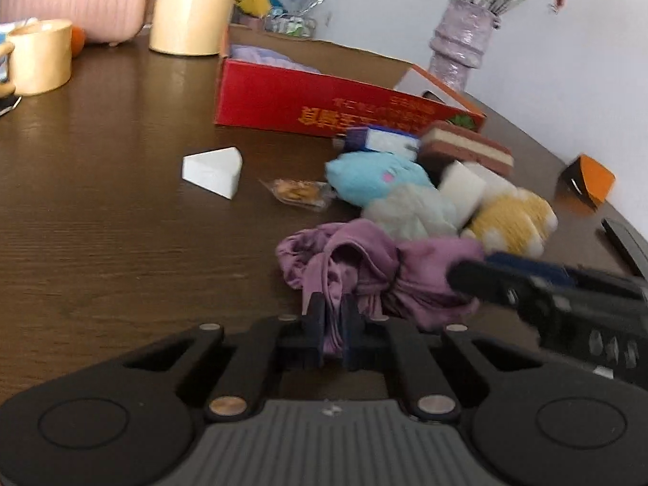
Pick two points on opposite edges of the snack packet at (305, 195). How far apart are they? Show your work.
Physical size ≈ 5.2 cm
Endpoints: (270, 192), (334, 198)
Size in pixels = sqrt((334 - 270)^2 + (198 - 192)^2) = 64 px
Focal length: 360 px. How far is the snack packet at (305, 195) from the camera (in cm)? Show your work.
Distance = focal length * physical size / size in pixels = 360 * 5.2 / 64 = 29.2 cm
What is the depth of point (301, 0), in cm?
233.2
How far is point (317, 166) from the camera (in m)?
0.33
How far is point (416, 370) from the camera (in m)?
0.07
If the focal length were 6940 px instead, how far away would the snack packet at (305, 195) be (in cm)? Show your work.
Distance = focal length * physical size / size in pixels = 6940 * 5.2 / 64 = 563.9 cm
